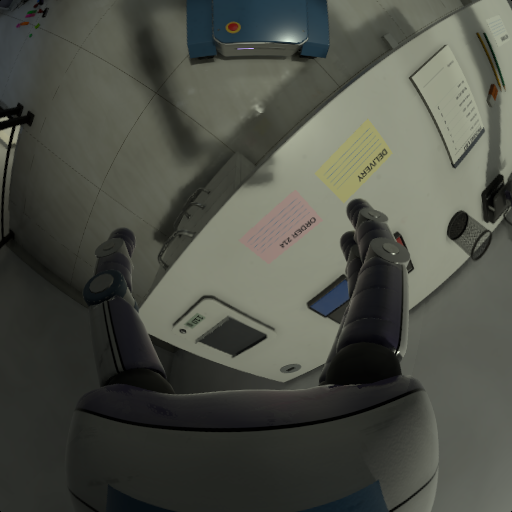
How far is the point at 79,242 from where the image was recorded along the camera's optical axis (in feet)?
3.703

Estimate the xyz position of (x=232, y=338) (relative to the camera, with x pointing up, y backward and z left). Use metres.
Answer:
(-0.203, -0.507, 0.058)

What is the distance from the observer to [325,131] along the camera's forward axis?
26.9 cm

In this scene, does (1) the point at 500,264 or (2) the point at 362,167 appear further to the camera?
(1) the point at 500,264

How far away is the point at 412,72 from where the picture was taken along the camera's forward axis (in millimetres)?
196

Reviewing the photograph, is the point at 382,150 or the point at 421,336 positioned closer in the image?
the point at 382,150

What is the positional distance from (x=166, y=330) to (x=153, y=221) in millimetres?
786

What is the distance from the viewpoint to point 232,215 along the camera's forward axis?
34.1 centimetres

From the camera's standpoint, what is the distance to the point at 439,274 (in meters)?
0.474

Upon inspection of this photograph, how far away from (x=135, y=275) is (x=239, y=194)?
1296 mm

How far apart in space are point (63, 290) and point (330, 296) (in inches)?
75.10

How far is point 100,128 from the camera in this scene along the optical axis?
30.11 inches

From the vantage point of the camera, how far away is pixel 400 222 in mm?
366

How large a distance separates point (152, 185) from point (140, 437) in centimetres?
116.0

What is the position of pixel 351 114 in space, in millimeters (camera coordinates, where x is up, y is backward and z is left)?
(208, -252, -140)

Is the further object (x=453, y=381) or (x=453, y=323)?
(x=453, y=323)

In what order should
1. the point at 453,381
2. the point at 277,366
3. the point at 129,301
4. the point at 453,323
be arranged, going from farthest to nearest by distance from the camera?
1. the point at 277,366
2. the point at 453,323
3. the point at 453,381
4. the point at 129,301

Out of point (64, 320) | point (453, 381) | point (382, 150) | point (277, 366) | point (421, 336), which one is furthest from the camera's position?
point (64, 320)

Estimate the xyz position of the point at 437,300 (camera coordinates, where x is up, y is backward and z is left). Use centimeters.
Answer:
(-13.7, -49.9, -56.0)

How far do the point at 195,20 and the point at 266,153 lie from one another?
0.688 meters

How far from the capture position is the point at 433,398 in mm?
352

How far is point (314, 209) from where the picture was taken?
343 mm

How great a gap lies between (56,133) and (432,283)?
5.963 feet
